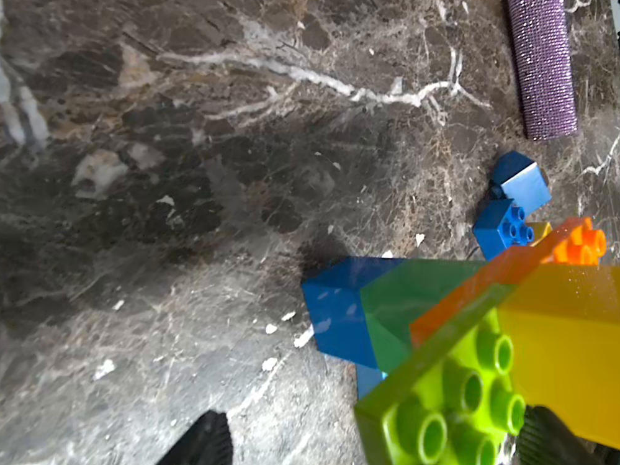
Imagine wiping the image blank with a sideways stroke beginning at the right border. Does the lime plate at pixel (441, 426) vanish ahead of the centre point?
yes
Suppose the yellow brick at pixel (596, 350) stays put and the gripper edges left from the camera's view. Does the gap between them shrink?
no
